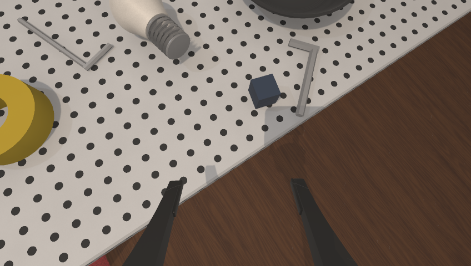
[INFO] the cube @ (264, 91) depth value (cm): 17.3
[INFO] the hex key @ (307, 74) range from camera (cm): 19.5
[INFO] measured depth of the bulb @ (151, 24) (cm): 17.0
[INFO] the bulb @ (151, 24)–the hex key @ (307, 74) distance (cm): 13.9
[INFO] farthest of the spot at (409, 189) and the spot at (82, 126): spot at (409, 189)
